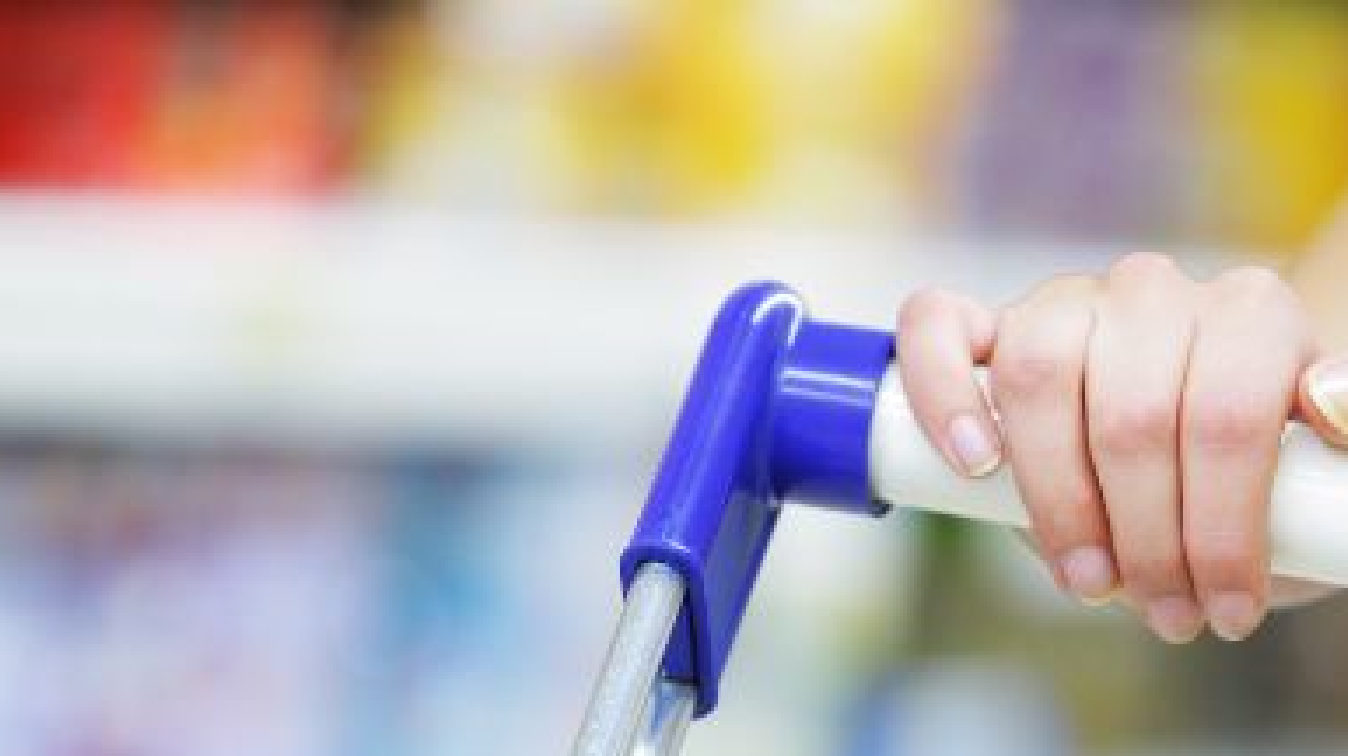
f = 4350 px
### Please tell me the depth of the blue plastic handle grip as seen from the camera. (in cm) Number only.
76.1

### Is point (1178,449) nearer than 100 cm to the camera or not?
Yep

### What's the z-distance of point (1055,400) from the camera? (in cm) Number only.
74.4

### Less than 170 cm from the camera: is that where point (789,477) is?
Yep

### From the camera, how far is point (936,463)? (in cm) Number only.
75.6

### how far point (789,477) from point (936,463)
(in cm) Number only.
2.7

